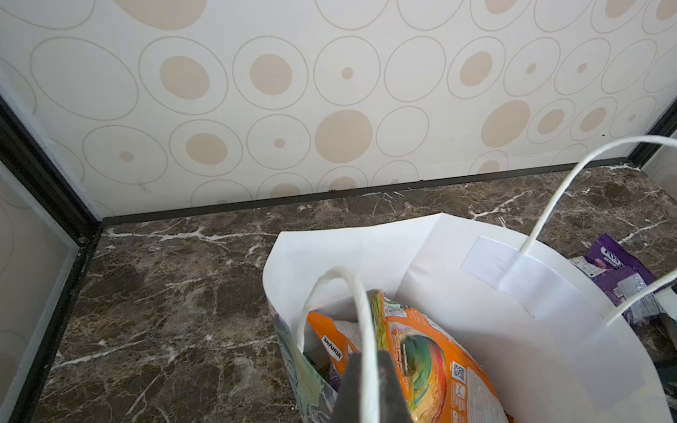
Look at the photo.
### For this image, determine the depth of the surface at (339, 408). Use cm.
7.6 centimeters

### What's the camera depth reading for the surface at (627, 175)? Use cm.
65.2 centimeters

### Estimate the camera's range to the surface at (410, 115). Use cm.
53.8 centimeters

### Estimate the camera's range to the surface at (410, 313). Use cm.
25.4 centimeters

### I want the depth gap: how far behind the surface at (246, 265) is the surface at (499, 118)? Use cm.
8.6 centimeters

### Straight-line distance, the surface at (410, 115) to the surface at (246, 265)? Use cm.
35.9 centimeters

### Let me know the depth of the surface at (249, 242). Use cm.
52.0 centimeters

